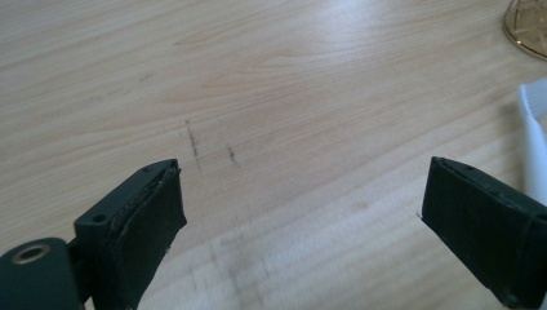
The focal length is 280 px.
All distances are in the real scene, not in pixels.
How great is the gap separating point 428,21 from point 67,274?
0.847 feet

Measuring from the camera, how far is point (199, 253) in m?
0.145

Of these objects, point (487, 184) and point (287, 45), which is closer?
point (487, 184)

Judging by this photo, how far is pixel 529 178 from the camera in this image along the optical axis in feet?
0.450

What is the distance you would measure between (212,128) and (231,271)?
90 mm

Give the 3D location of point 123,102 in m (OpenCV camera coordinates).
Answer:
(-0.109, -0.038, 0.201)

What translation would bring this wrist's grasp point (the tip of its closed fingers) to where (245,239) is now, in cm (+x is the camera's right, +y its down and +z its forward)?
(-2.4, 3.7, 3.3)

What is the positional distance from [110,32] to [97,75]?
0.165ft

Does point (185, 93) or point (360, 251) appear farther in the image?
point (185, 93)

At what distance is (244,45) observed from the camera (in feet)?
0.717

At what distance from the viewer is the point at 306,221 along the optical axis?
148 mm

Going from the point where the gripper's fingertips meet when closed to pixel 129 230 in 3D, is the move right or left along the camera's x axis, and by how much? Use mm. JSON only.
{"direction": "left", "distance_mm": 43}

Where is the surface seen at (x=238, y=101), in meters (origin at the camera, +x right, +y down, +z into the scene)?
(-0.025, -0.037, 0.192)

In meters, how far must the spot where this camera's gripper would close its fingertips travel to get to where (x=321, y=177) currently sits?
0.050

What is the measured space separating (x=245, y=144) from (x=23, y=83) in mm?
193

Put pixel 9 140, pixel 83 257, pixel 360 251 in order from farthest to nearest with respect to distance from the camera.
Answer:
1. pixel 9 140
2. pixel 360 251
3. pixel 83 257

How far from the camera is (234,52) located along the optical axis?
216 mm

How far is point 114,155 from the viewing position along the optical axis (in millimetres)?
180

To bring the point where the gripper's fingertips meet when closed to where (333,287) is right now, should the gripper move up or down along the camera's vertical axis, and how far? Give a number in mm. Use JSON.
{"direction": "down", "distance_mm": 55}

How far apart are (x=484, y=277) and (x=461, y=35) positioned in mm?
194

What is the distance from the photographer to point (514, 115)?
167 millimetres

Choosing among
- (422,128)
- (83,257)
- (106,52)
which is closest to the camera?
(83,257)

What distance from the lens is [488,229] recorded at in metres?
0.071

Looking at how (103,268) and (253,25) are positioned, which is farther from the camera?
(253,25)

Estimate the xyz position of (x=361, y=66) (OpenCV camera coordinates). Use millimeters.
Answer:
(62, -63, 198)

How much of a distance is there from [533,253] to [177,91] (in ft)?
0.661

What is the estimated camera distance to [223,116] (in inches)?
7.36
